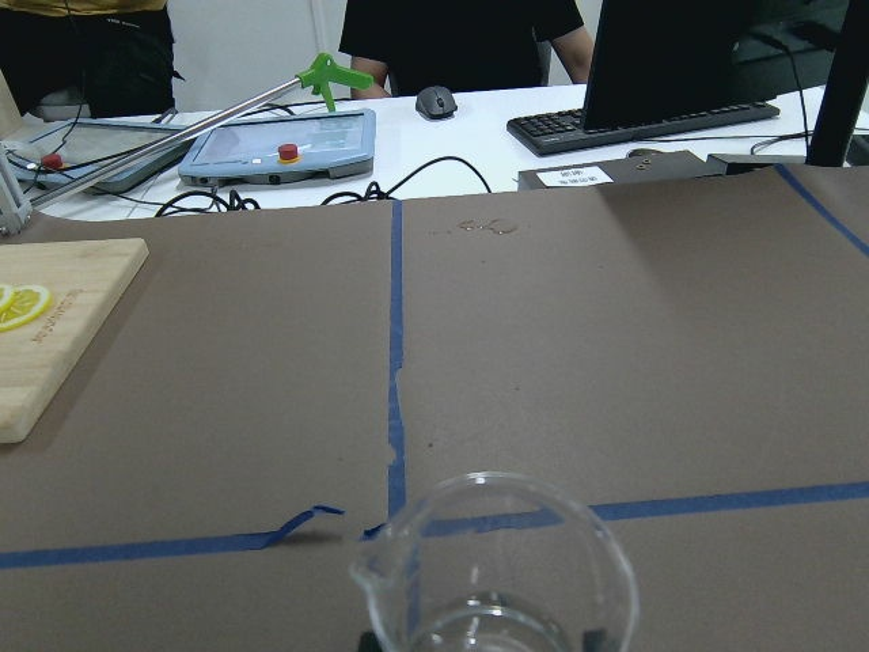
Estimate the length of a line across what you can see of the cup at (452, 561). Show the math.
Real size ≈ 13.4 cm
Endpoints: (355, 561), (627, 561)
Size in the image = 627 − 355 = 272 px
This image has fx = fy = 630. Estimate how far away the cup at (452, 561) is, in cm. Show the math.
Distance = focal length × real size / size in the image = 630 × 13.4 / 272 = 31.0 cm
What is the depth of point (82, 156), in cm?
99.6
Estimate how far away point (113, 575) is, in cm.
32.0
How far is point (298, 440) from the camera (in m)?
0.389
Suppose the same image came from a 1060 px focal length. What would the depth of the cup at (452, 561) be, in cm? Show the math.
Distance = focal length × real size / size in the image = 1060 × 13.4 / 272 = 52.2 cm
